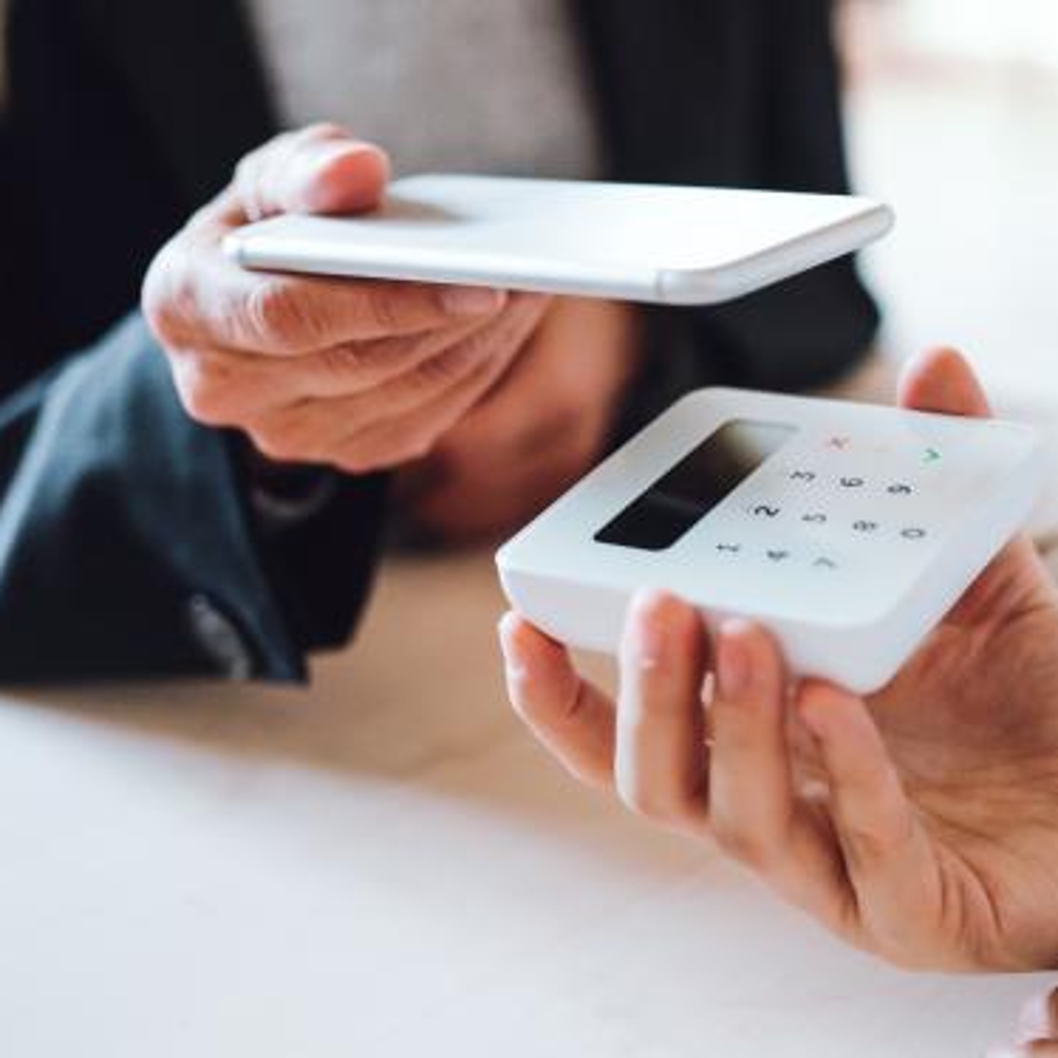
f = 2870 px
Q1. Checking: how far is the white payment terminal at column 785, row 524 from my camera right now?
[1] 1006 millimetres
[2] 517 millimetres
A1. [2] 517 millimetres

Q2. Is pixel column 533, row 564 further back in the scene than pixel column 298, row 872?
[1] No
[2] Yes
A2. [1] No

Q3. how far is the black display strip at column 694, row 485 from the white payment terminal at column 785, row 524 in real life
[1] 27 millimetres
[2] 7 millimetres
[3] 14 millimetres
[4] 53 millimetres
A3. [1] 27 millimetres

